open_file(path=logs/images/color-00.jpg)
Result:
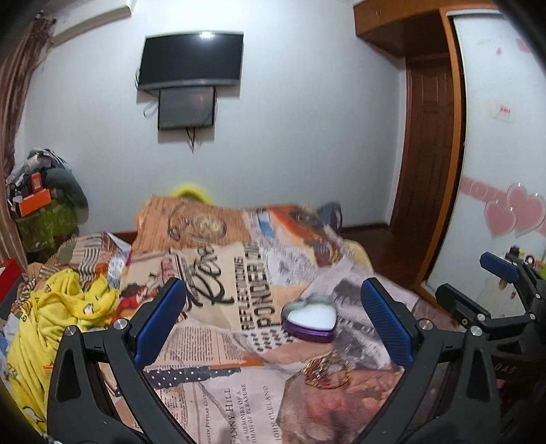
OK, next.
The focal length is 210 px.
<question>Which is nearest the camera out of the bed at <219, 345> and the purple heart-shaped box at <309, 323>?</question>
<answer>I'd say the bed.</answer>
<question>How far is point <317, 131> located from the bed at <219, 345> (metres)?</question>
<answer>I'd say 1.7 m.</answer>
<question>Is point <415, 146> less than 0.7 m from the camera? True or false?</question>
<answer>False</answer>
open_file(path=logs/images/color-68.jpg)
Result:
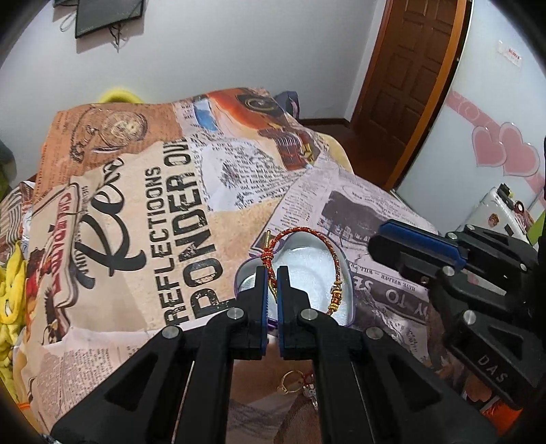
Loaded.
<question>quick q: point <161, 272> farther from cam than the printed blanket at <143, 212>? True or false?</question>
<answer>False</answer>
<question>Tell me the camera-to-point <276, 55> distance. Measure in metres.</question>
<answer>About 1.1 m from the camera.</answer>
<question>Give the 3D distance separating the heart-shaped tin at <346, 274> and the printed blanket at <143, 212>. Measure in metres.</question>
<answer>It's about 0.2 m.</answer>
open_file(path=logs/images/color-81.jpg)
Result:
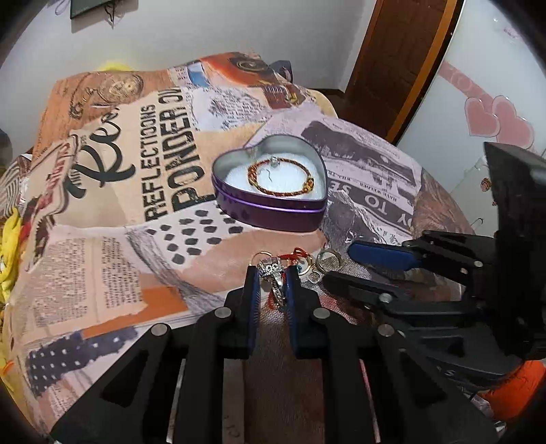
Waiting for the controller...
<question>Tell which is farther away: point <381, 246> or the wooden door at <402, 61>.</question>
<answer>The wooden door at <402, 61>, I'd say.</answer>
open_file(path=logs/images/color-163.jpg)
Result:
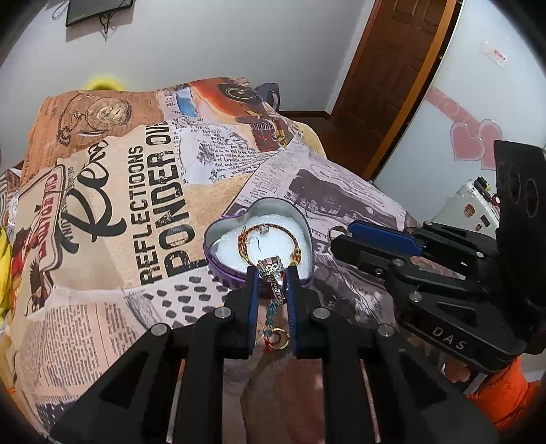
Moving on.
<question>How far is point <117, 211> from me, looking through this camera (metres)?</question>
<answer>Around 0.2 m.</answer>
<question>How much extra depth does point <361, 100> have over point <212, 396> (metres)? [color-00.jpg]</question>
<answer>It's 1.4 m farther away.</answer>
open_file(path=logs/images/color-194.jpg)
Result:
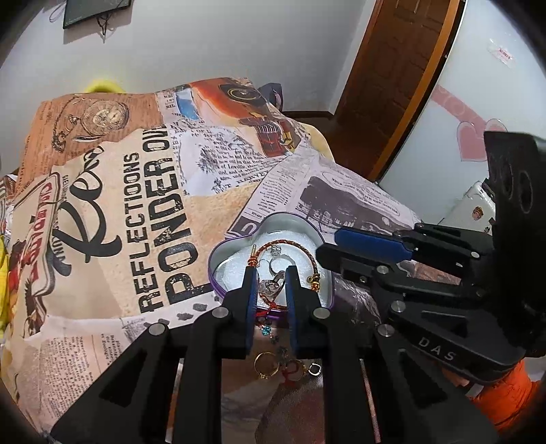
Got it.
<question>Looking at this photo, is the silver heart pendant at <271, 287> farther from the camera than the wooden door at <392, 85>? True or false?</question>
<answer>False</answer>
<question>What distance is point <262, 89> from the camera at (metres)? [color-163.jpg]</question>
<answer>Point <262, 89> sits about 1.3 m away.</answer>
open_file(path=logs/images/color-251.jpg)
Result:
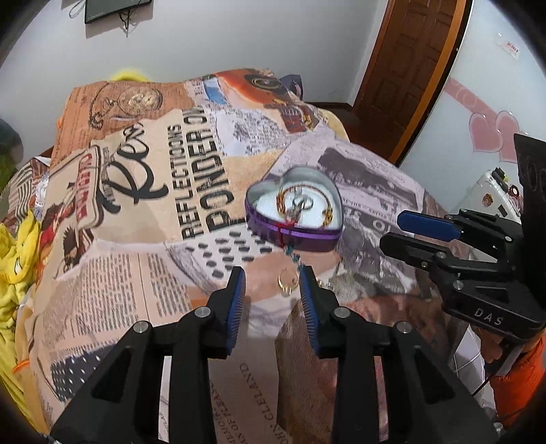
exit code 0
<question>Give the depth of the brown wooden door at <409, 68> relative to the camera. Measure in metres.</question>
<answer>It's 1.2 m away.</answer>
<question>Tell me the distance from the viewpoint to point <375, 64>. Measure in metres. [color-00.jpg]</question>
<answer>Close to 1.5 m.</answer>
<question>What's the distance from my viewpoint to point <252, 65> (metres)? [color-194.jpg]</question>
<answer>1.2 m, roughly.</answer>
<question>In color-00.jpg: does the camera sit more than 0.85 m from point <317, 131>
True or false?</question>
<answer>True</answer>
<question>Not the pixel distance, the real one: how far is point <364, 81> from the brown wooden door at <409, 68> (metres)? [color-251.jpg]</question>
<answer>0.6 m</answer>
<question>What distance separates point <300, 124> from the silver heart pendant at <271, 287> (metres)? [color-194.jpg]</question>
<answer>Close to 0.5 m.</answer>
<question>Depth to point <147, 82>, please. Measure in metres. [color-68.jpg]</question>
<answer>It's roughly 0.9 m from the lens.</answer>
